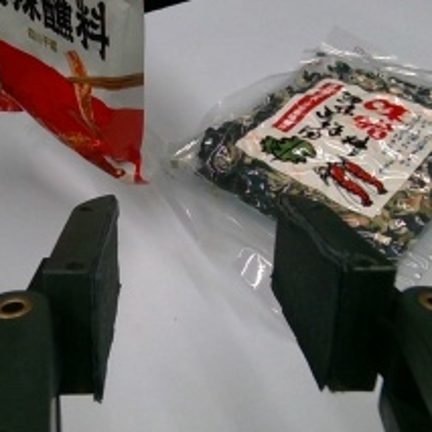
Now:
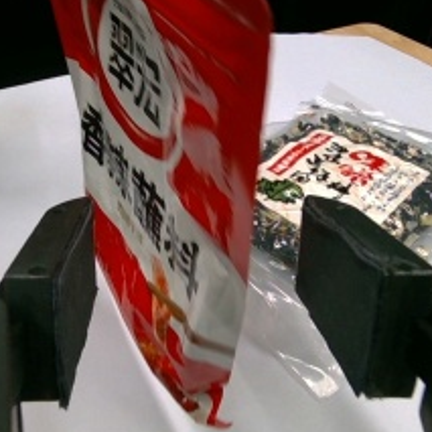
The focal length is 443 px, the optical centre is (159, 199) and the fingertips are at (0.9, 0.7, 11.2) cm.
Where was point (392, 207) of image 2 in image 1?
[418, 161]
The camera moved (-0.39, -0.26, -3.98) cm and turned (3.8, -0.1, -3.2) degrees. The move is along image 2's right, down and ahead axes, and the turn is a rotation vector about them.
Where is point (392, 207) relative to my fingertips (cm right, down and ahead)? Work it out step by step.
In image 1: (418, 161)
Lens distortion: small
Without the rotation = (418, 161) rotated by (-3.8, 0.1, 3.2) degrees = (419, 205)
Shift in x = 419 - 392 = 27 px
Pixels from centre = 419 - 159 = 260 px
Depth = (focal length × move right - pixels from centre × move ahead) / shift = (443 × (-0.39) - 260 × (-3.98)) / 27 = (-172.77 - (-1034.8)) / 27 = 862.03 / 27 = 31.9 cm
Right of the camera = (x - centre x) × depth / focal length = (392 - 159) × 31.9 / 443 = 16.8 cm
Down from the camera = (y - centre y) × depth / focal length = (207 - 199) × 31.9 / 443 = 0.6 cm
Offset = (right, down, depth) - fingertips = (16.8, 0.6, 31.9) - (0.9, 0.7, 11.2) = (15.9, -0.1, 20.7) cm
Between the fingers? no
